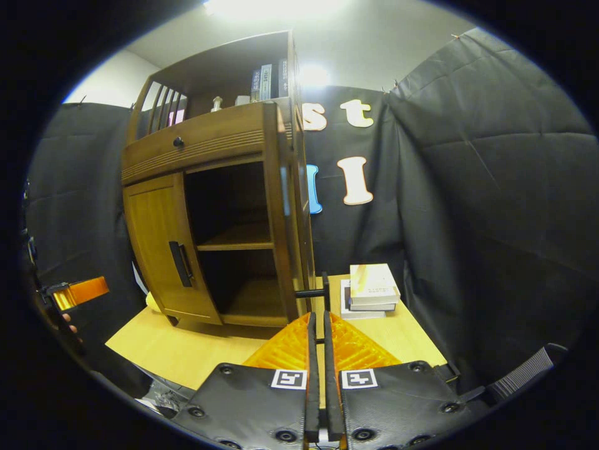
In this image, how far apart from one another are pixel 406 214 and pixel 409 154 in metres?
0.39

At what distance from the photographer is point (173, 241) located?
0.43 meters

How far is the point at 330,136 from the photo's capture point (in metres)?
1.08

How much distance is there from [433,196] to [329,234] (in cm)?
61.2

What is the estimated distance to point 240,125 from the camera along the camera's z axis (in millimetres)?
392

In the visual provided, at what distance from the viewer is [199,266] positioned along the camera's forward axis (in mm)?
491

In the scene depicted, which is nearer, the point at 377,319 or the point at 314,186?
the point at 377,319

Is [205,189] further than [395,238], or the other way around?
[395,238]

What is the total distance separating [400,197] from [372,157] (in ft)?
1.05

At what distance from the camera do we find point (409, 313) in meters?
0.57

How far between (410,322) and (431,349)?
156mm

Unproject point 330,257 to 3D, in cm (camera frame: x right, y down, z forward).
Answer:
(17.8, 21.7, 114.0)

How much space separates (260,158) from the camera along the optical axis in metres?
0.42

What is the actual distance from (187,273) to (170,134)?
42.5cm

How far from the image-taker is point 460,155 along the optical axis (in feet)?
1.88

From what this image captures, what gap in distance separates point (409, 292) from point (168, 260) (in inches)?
45.72

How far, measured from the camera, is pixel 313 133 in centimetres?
108.3

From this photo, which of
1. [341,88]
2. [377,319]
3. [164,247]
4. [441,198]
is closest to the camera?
[164,247]

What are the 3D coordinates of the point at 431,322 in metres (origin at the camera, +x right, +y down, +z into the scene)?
(0.673, 0.575, 0.756)

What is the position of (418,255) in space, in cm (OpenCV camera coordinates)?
(62.0, 18.3, 90.6)

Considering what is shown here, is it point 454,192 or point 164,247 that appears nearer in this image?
point 164,247

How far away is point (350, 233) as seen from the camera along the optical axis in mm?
1111

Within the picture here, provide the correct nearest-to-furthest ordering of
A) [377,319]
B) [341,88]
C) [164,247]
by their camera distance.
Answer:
[164,247], [377,319], [341,88]
